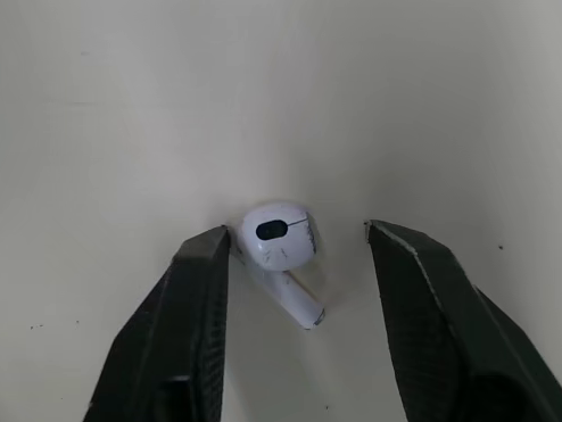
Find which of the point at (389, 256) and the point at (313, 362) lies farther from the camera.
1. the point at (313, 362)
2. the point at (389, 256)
1.

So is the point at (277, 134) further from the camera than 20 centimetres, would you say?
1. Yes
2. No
2.

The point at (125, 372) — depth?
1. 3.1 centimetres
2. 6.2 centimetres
2.

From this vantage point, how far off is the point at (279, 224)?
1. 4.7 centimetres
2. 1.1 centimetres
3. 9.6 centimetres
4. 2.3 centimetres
3.

